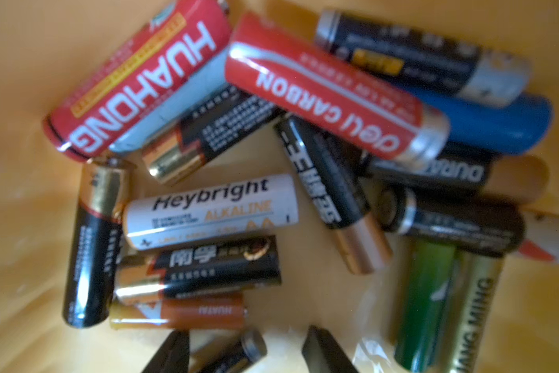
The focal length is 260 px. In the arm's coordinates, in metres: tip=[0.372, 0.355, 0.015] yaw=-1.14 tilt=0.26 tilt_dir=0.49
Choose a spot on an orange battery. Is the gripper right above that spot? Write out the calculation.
Orange battery: at (210, 311)
Spot straight below the gripper: (246, 344)
Gap right in the image: about -0.011 m
Gap up in the image: about 0.018 m
Image right, in the arm's axes = (cos(yaw), sin(yaw)) = (cos(-1.14), sin(-1.14)) = (0.418, -0.909)
Image up, in the arm's axes = (-sin(yaw), cos(yaw)) = (0.909, 0.418)
Move = gap right * image right + gap up * image up = -0.011 * (0.418, -0.909) + 0.018 * (0.909, 0.418) = (0.012, 0.018) m
Target = tip + move = (0.372, 0.355) + (0.012, 0.018) = (0.384, 0.373) m
Distance to move = sqrt(0.012^2 + 0.018^2) = 0.022 m
Lined up (within 0.02 m)? 0.022 >= 0.02, so no
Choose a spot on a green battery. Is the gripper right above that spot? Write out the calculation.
Green battery: at (433, 256)
Spot straight below the gripper: (246, 344)
Gap right in the image: about 0.056 m
Gap up in the image: about 0.036 m
Image right, in the arm's axes = (cos(yaw), sin(yaw)) = (cos(-1.14), sin(-1.14)) = (0.418, -0.909)
Image up, in the arm's axes = (-sin(yaw), cos(yaw)) = (0.909, 0.418)
Move = gap right * image right + gap up * image up = 0.056 * (0.418, -0.909) + 0.036 * (0.909, 0.418) = (0.056, -0.036) m
Target = tip + move = (0.372, 0.355) + (0.056, -0.036) = (0.428, 0.319) m
Distance to move = sqrt(0.056^2 + (-0.036)^2) = 0.067 m
Lined up (within 0.02 m)? 0.067 >= 0.02, so no
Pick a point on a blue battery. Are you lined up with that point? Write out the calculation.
Blue battery: at (506, 130)
Spot straight below the gripper: (246, 344)
Gap right in the image: about 0.063 m
Gap up in the image: about 0.071 m
Image right, in the arm's axes = (cos(yaw), sin(yaw)) = (cos(-1.14), sin(-1.14)) = (0.418, -0.909)
Image up, in the arm's axes = (-sin(yaw), cos(yaw)) = (0.909, 0.418)
Move = gap right * image right + gap up * image up = 0.063 * (0.418, -0.909) + 0.071 * (0.909, 0.418) = (0.091, -0.028) m
Target = tip + move = (0.372, 0.355) + (0.091, -0.028) = (0.463, 0.327) m
Distance to move = sqrt(0.091^2 + (-0.028)^2) = 0.095 m
Lined up (within 0.02 m)? 0.095 >= 0.02, so no
